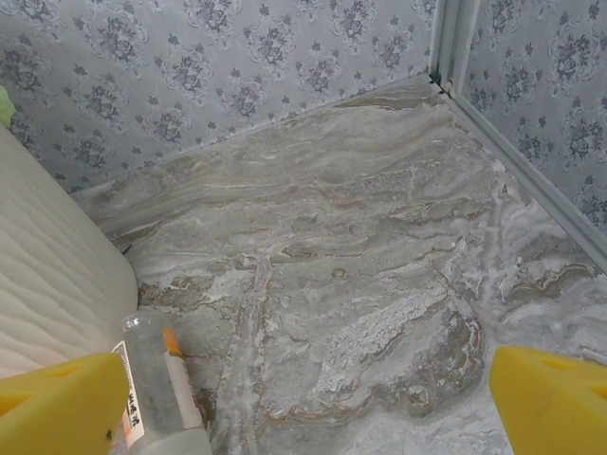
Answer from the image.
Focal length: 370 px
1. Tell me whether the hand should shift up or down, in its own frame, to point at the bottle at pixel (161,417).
down
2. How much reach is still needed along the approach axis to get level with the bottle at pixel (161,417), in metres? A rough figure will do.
approx. 0.13 m
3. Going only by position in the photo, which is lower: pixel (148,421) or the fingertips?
pixel (148,421)
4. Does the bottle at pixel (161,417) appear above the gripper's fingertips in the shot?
no
